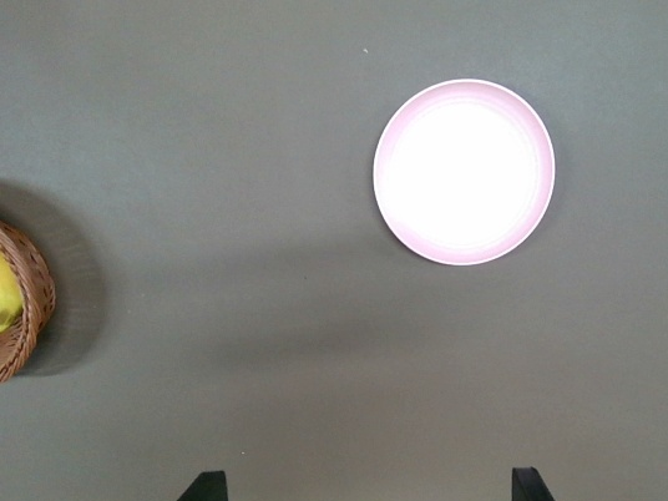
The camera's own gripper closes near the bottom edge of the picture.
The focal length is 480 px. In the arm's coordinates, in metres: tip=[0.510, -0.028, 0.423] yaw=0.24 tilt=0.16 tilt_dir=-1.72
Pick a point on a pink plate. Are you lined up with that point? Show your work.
Pink plate: at (464, 161)
Going straight down, the gripper lands at: (410, 259)
Offset right in the picture ≈ 0.061 m
Offset up in the picture ≈ 0.111 m
Picture right, in the arm's axes = (cos(yaw), sin(yaw)) = (cos(0.24), sin(0.24)) = (0.971, 0.238)
Picture up, in the arm's axes = (-sin(yaw), cos(yaw)) = (-0.238, 0.971)
Move = offset right × picture right + offset up × picture up = 0.061 × (0.971, 0.238) + 0.111 × (-0.238, 0.971) = (0.033, 0.122) m
Goal = tip + move = (0.510, -0.028) + (0.033, 0.122) = (0.543, 0.094) m
Distance to move = √(0.033² + 0.122²) = 0.126 m
Lined up (within 0.02 m)? 0.126 ≥ 0.02, so no
